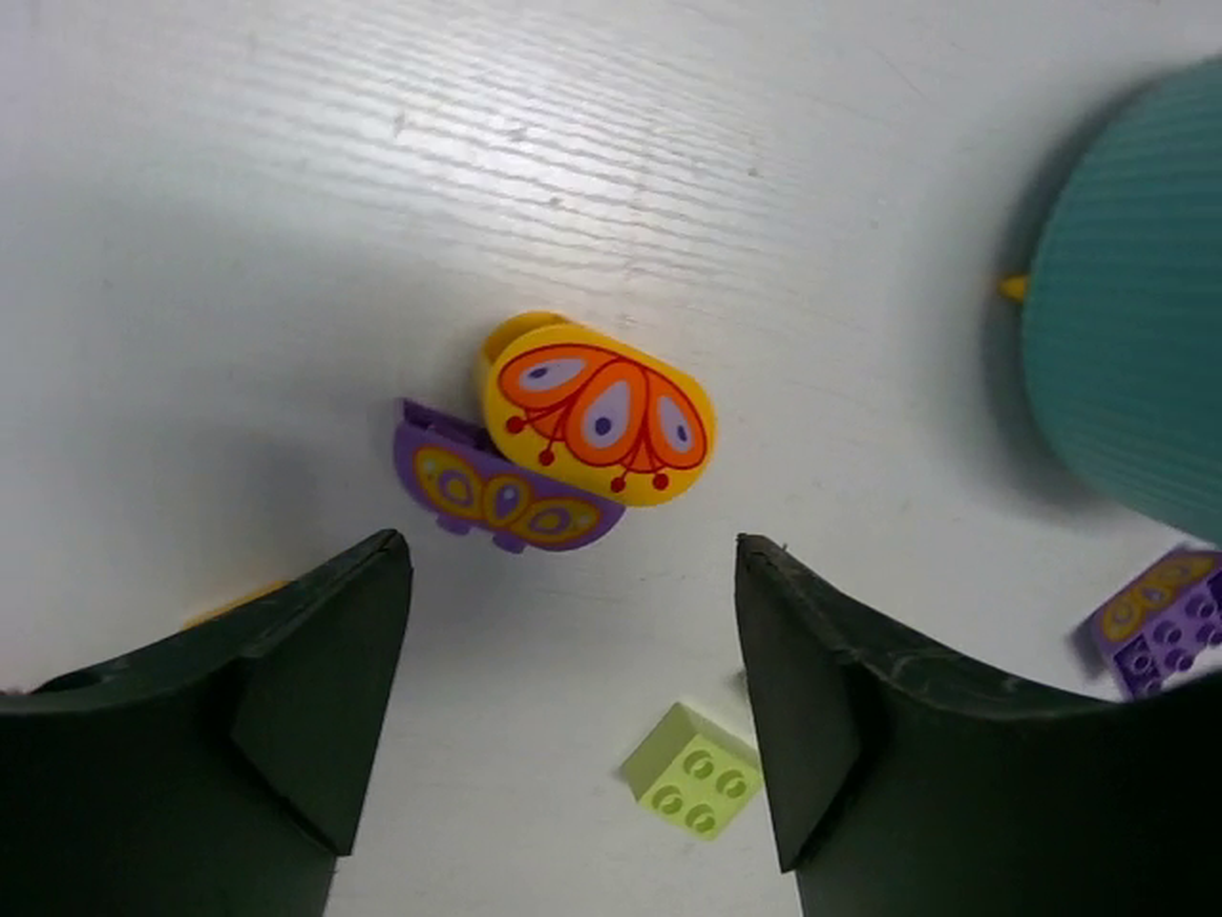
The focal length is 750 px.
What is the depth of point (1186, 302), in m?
0.17
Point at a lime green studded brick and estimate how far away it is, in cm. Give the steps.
Position in the image: (694, 772)
Edge pixels: (648, 735), (738, 811)
Size in the image = √((738 − 648)² + (811 − 735)²) = 118 px
True size ≈ 4.0 cm
Depth = focal length × true size / size in the image = 750 × 4.0 / 118 = 25.4 cm
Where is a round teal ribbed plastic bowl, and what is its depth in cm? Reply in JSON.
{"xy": [1121, 314], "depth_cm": 19.0}
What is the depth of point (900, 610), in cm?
27.5
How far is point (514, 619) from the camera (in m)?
0.24
